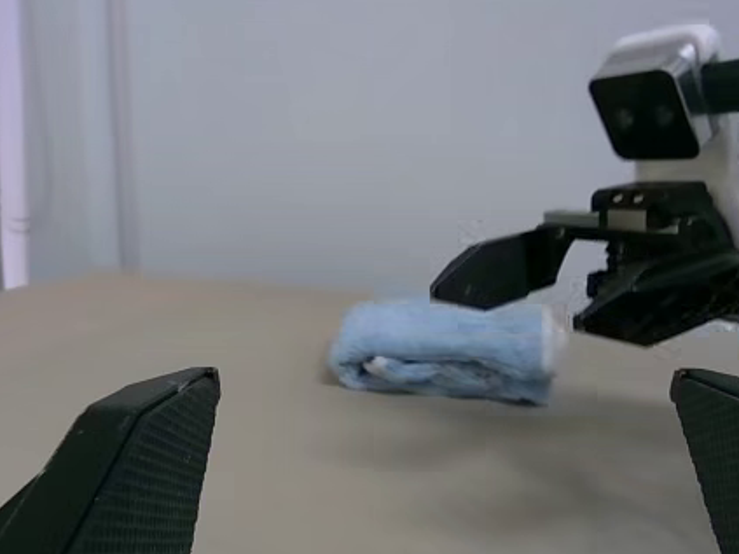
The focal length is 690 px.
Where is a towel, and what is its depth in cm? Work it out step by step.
Location: (395, 348)
Edges: (338, 337), (553, 356)
Apparent span = sqrt((553 - 338)^2 + (356 - 337)^2) = 216 px
Real span: about 13.7 cm
Depth = focal length * real span / apparent span = 690 * 13.7 / 216 = 43.8 cm
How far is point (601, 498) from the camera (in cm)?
32.5
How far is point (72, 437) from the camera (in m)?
0.07
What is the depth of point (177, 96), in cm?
81.3
